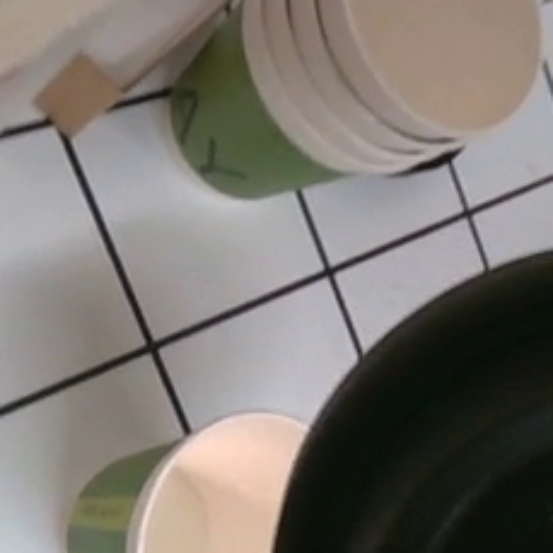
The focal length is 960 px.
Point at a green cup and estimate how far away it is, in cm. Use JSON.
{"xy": [233, 141], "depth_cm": 36.7}
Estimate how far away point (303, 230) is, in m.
0.455
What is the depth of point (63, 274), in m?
0.385
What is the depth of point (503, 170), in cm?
53.7
